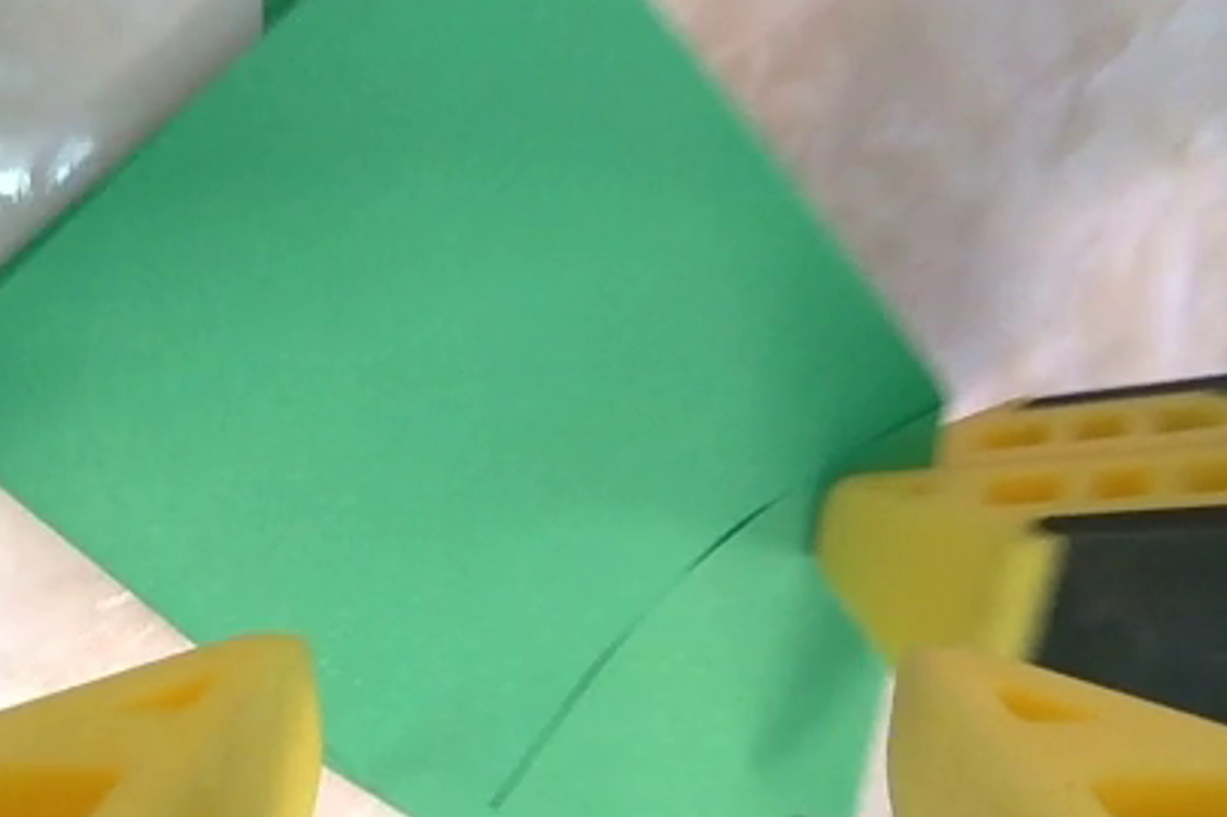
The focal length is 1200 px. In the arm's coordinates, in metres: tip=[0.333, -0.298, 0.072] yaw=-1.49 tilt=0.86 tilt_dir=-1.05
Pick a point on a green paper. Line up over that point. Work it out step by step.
Green paper: pixel (417, 359)
Where the gripper would land: (222, 517)
Gap right in the image: about 0.025 m
Gap up in the image: about 0.015 m
Image right, in the arm's axes = (cos(yaw), sin(yaw)) = (cos(-1.49), sin(-1.49)) = (0.081, -0.997)
Image up, in the arm's axes = (-sin(yaw), cos(yaw)) = (0.997, 0.081)
Move = gap right * image right + gap up * image up = 0.025 * (0.081, -0.997) + 0.015 * (0.997, 0.081) = (0.017, -0.024) m
Goal = tip + move = (0.333, -0.298) + (0.017, -0.024) = (0.350, -0.322) m
Distance to move = sqrt(0.017^2 + (-0.024)^2) = 0.029 m
Lined up before moving (within 0.02 m)? 0.029 >= 0.02, so no
